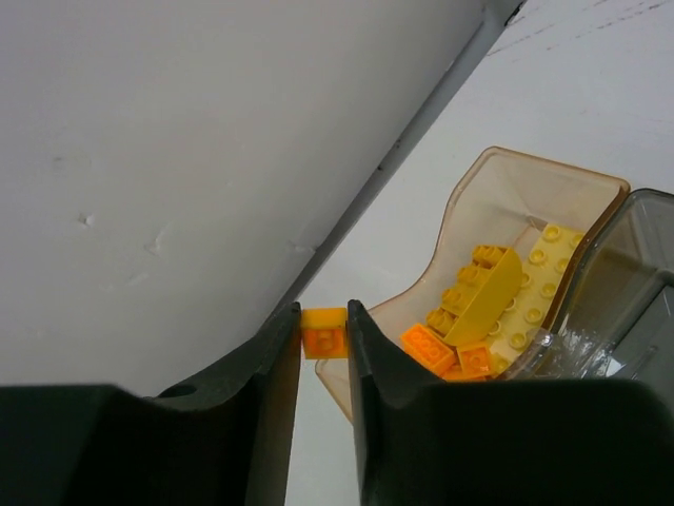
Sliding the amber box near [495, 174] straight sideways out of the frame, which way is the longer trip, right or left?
Left.
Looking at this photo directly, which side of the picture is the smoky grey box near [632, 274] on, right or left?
Right.
